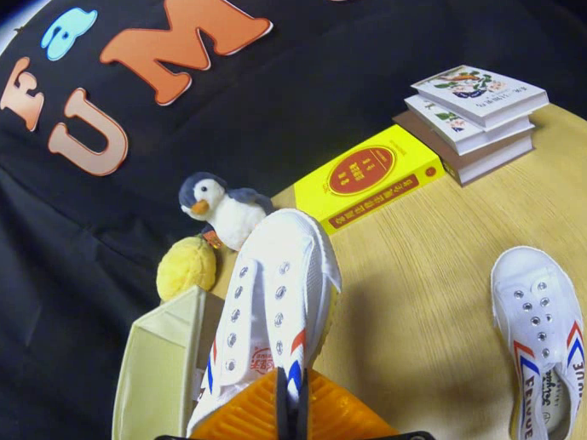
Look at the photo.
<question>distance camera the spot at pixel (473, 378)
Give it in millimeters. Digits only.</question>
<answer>192</answer>
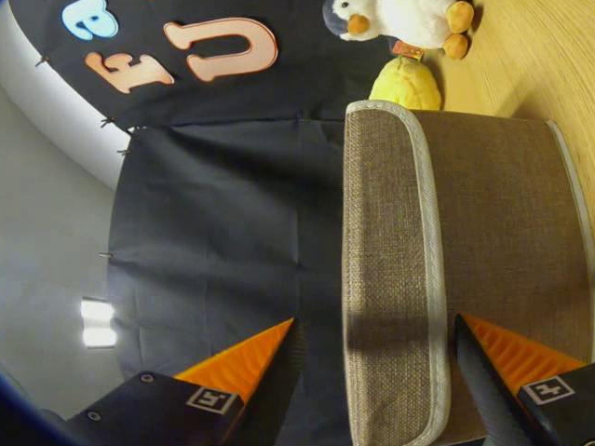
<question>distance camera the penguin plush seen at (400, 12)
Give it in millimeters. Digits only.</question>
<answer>295</answer>
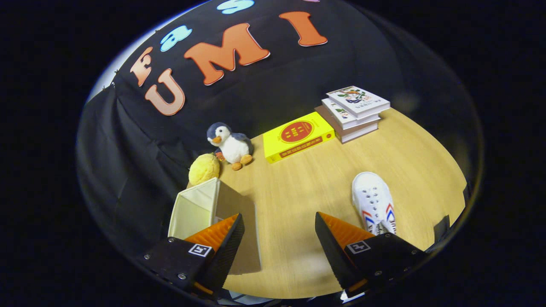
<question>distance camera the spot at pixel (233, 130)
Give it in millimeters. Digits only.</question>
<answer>797</answer>
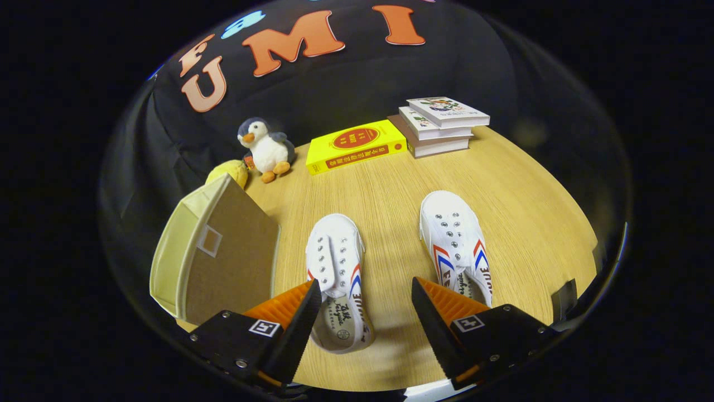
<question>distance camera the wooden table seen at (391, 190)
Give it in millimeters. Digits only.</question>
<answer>359</answer>
